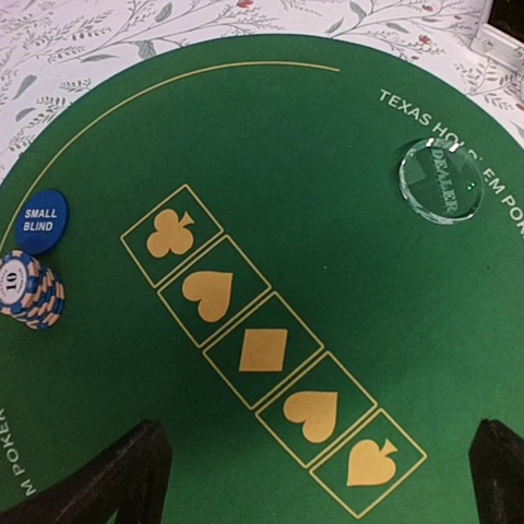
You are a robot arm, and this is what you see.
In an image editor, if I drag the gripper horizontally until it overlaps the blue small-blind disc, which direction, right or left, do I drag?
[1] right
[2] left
2
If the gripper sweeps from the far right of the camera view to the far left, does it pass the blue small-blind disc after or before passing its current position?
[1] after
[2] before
1
